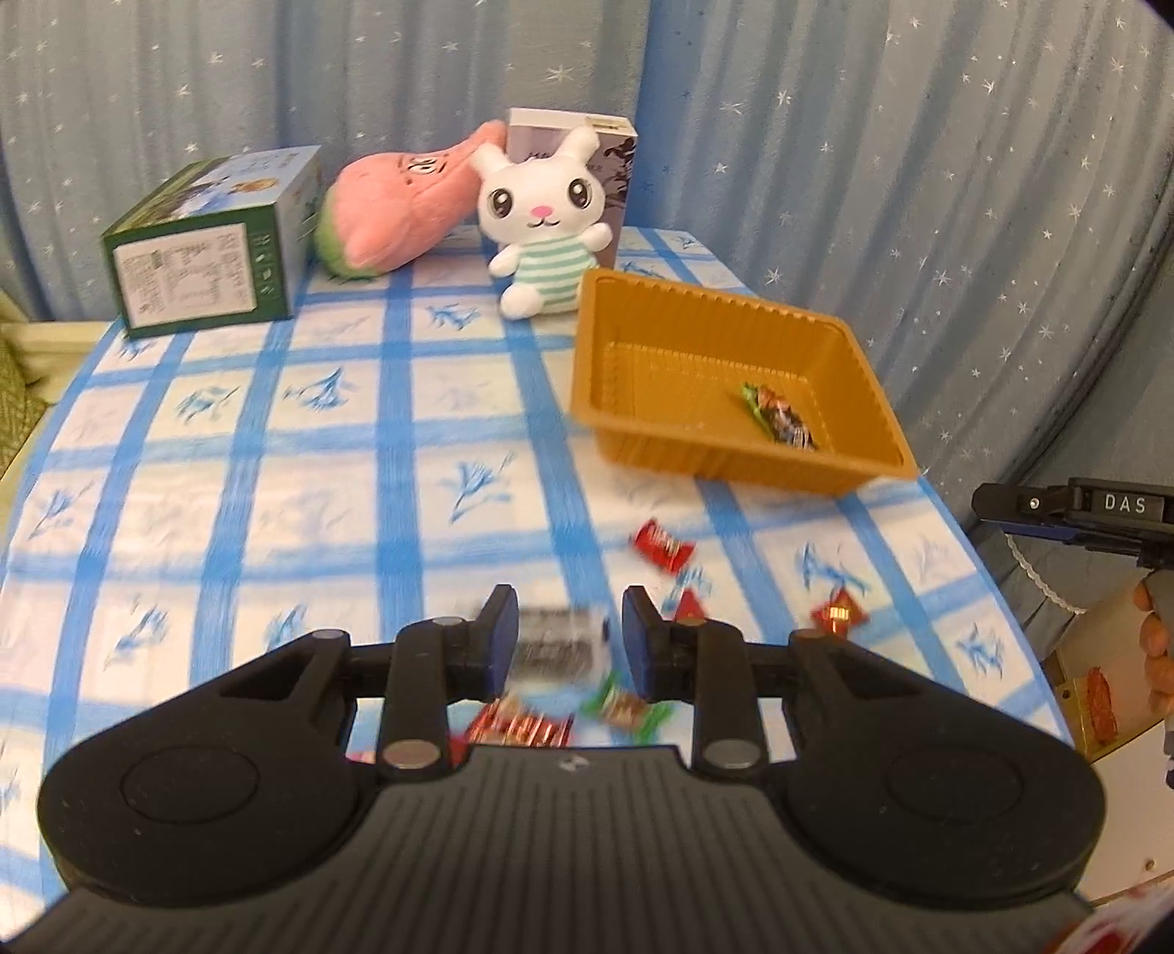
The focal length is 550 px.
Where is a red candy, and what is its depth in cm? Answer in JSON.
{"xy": [654, 541], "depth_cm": 35.0}
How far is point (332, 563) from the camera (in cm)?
32.0
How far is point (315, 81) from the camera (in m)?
0.613
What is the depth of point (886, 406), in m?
0.417
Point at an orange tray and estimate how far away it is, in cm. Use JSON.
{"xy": [666, 356], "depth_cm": 51.8}
